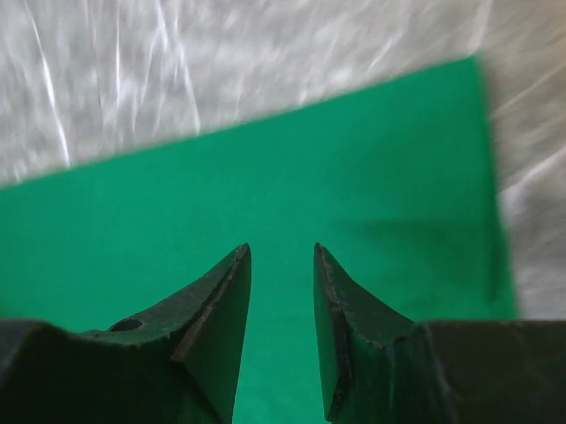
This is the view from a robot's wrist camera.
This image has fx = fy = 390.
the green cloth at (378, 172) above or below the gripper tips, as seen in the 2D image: above
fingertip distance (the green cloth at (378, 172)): 69 mm
